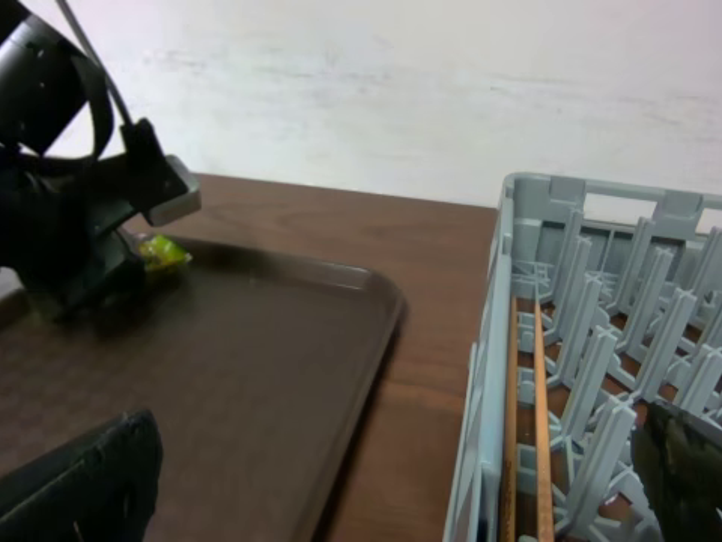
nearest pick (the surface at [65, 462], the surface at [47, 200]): The surface at [65, 462].
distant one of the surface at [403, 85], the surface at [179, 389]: The surface at [403, 85].
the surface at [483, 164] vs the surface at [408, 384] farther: The surface at [483, 164].
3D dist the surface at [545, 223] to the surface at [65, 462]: 0.420 metres.
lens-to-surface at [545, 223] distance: 0.432 metres.
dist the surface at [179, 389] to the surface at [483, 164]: 0.414 metres.
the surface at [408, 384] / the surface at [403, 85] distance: 0.360 metres.
